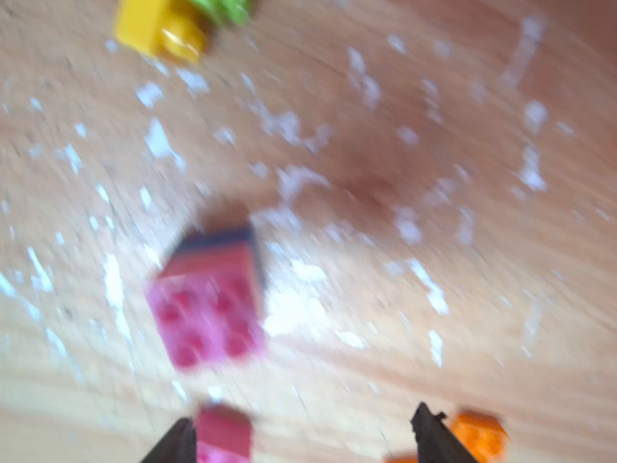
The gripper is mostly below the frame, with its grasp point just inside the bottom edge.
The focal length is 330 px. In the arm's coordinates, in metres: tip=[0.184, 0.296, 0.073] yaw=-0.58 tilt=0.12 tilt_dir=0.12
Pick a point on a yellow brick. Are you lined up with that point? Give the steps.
Yellow brick: at (154, 15)
Going straight down, the gripper lands at: (298, 313)
Error right in the image ≈ -0.036 m
Error up in the image ≈ 0.103 m
Image right, in the arm's axes = (cos(yaw), sin(yaw)) = (cos(-0.58), sin(-0.58)) = (0.836, -0.548)
Image up, in the arm's axes = (-sin(yaw), cos(yaw)) = (0.548, 0.836)
Move = error right × image right + error up × image up = -0.036 × (0.836, -0.548) + 0.103 × (0.548, 0.836) = (0.026, 0.106) m
Target = tip + move = (0.184, 0.296) + (0.026, 0.106) = (0.210, 0.402) m
Distance to move = √(0.026² + 0.106²) = 0.109 m
Lined up (within 0.02 m)? 0.109 ≥ 0.02, so no
